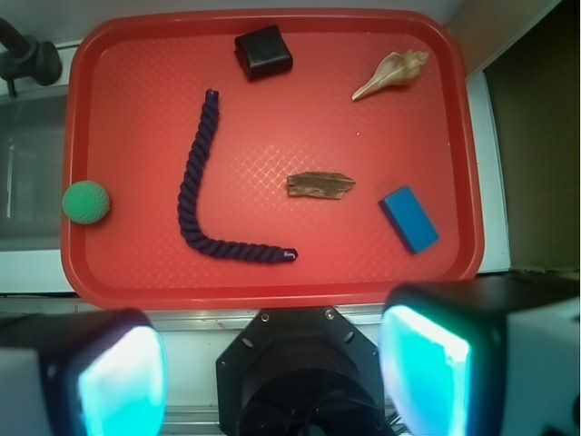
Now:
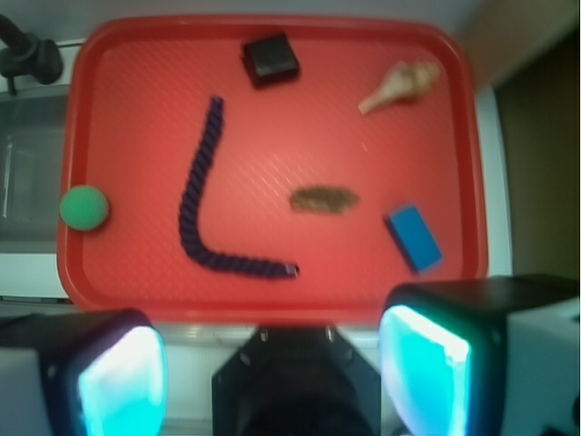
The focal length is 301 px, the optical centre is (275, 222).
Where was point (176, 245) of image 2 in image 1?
[176, 235]
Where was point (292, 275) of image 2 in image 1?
[291, 260]
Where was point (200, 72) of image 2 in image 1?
[194, 67]
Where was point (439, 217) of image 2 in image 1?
[434, 199]
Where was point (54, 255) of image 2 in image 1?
[58, 251]
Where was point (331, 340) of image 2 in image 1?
[331, 320]
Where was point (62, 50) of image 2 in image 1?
[60, 52]
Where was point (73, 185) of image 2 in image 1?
[74, 181]
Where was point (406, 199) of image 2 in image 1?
[400, 183]
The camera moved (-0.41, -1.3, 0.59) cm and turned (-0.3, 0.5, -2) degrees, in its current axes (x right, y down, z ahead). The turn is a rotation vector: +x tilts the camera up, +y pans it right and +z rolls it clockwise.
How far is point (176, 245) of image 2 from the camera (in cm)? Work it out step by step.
Match in image 1: (176, 235)
Lens distortion: small
Without the rotation = (176, 235) rotated by (0.3, -0.5, 2) degrees = (173, 230)
Parallax in y = 230 - 245 = -15 px
Pixels from centre = 230 - 222 = 8 px
Depth = (focal length * move down - pixels from centre * move ahead) / parallax = (301 * (-1.3) - 8 * 0.59) / (-15) = (-391.3 - 4.72) / (-15) = -396.02 / (-15) = 26.4 cm
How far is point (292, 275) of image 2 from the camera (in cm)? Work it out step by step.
Match in image 1: (291, 260)
Lens distortion: small
Without the rotation = (291, 260) rotated by (0.3, -0.5, 2) degrees = (287, 259)
Parallax in y = 259 - 275 = -16 px
Pixels from centre = 259 - 222 = 37 px
Depth = (focal length * move down - pixels from centre * move ahead) / parallax = (301 * (-1.3) - 37 * 0.59) / (-16) = (-391.3 - 21.83) / (-16) = -413.13 / (-16) = 25.8 cm
